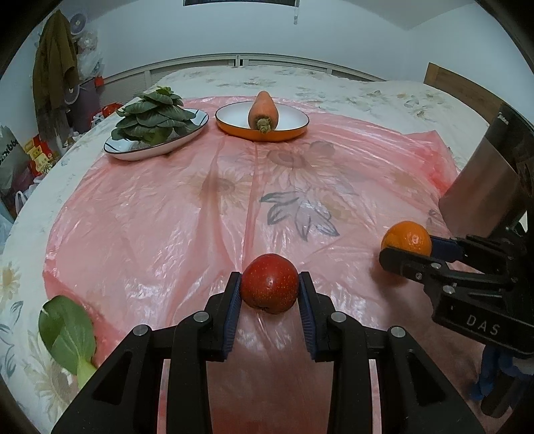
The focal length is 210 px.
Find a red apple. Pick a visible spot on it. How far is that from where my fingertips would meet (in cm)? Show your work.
Where the fingertips would meet: at (267, 278), depth ≈ 13.1 cm
Red apple: at (269, 282), depth ≈ 9.9 cm
Ahead = object depth - fingertip depth = 9.9 - 13.1 = -3.2 cm
Right of the fingertips ≈ 0.1 cm
Down from the fingertips ≈ -0.6 cm
Distance = sqrt(ahead^2 + right^2 + down^2) = sqrt((-3.2)^2 + 0.1^2 + (-0.6)^2) = 3.3 cm
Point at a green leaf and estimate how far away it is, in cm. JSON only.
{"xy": [138, 107], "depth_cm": 20.2}
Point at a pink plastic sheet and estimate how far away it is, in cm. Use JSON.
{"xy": [151, 237], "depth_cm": 15.4}
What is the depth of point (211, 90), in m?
0.49
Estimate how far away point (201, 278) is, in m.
0.14
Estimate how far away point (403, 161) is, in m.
0.31
